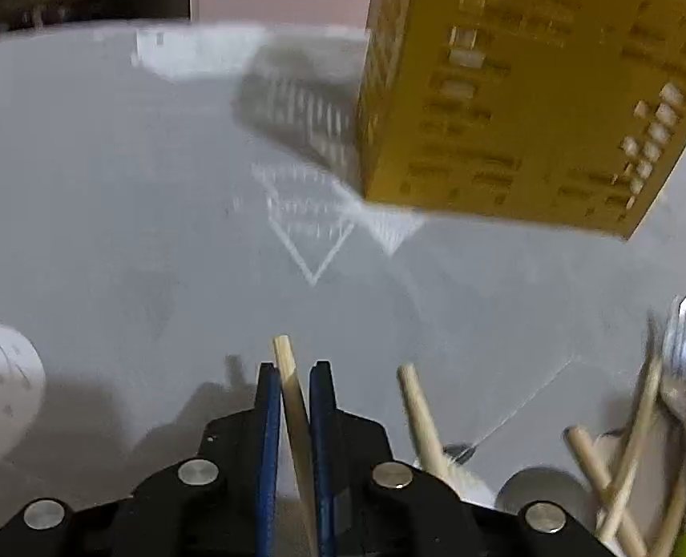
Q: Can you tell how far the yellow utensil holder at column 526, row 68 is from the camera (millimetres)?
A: About 165mm.
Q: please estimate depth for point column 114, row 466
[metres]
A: About 0.126m.
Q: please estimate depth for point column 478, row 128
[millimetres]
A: About 186mm.
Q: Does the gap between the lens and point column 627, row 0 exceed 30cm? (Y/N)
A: N.
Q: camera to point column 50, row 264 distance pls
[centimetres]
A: About 16.4cm.
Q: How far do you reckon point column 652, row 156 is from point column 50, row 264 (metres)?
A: About 0.264m.
